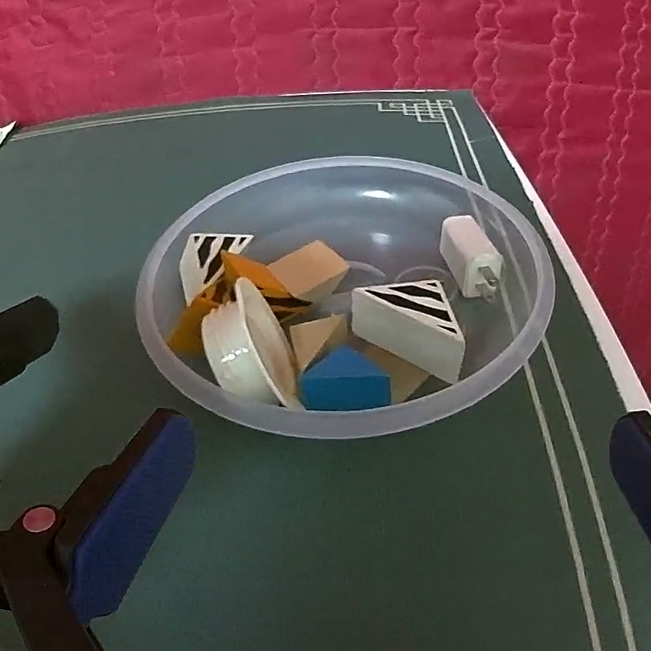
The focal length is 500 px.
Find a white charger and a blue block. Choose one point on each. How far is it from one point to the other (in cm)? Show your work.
White charger: at (469, 246), depth ≈ 27.7 cm
Blue block: at (347, 379), depth ≈ 20.4 cm
Gap across the image ≈ 8.5 cm
Depth gap = 27.7 - 20.4 = 7.3 cm
Distance = sqrt(gap across the image^2 + depth gap^2) = sqrt(8.5^2 + 7.3^2) = 11.2 cm
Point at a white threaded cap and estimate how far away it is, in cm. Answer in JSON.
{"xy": [246, 347], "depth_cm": 18.8}
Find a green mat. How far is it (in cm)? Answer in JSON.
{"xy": [367, 528], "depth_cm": 18.1}
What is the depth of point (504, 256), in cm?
29.8
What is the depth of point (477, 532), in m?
0.180
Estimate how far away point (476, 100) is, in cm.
60.2
